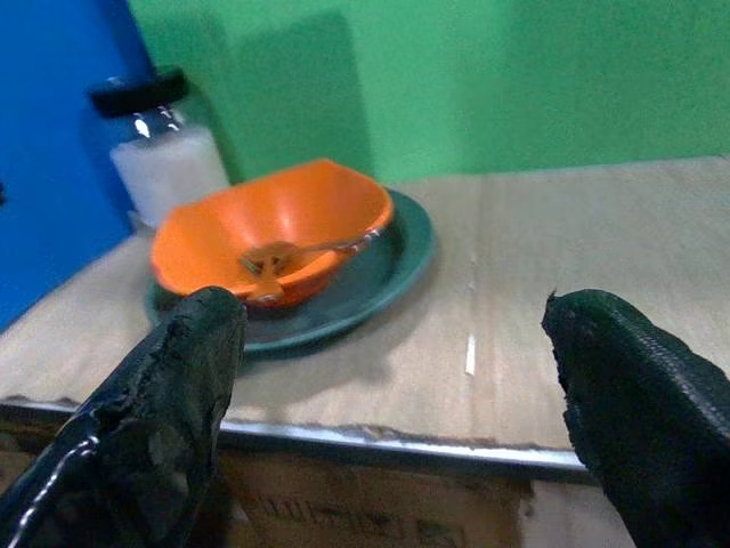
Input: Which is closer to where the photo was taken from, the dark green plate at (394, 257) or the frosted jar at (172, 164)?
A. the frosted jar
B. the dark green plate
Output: B
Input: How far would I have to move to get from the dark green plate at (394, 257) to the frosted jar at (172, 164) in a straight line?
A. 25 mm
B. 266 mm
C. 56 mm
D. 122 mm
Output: B
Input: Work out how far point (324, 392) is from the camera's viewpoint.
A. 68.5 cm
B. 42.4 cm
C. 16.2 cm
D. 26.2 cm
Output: D
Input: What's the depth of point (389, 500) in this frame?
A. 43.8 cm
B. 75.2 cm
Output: A
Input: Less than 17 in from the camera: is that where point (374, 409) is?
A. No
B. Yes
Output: B
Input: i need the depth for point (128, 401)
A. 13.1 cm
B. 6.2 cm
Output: B
